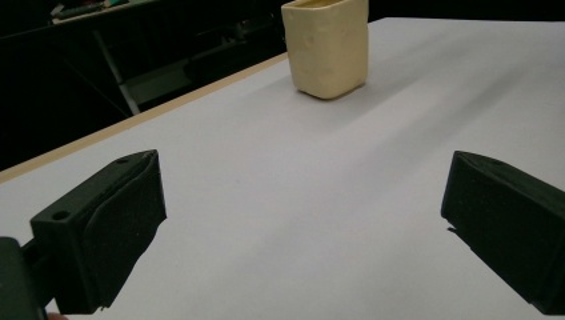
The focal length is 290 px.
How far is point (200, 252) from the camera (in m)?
0.21
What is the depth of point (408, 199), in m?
0.22
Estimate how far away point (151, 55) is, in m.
1.50
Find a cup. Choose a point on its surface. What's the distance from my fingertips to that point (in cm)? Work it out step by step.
Where the fingertips would meet: at (308, 165), depth ~ 11.2 cm
Cup: at (327, 30), depth ~ 31.7 cm
Forward = object depth - fingertip depth = 31.7 - 11.2 = 20.5 cm
Right of the fingertips ~ 3.9 cm
Down from the fingertips ~ -14.5 cm
Total distance = sqrt(forward**2 + right**2 + down**2) = sqrt(20.5**2 + 3.9**2 + (-14.5)**2) = 25.4 cm
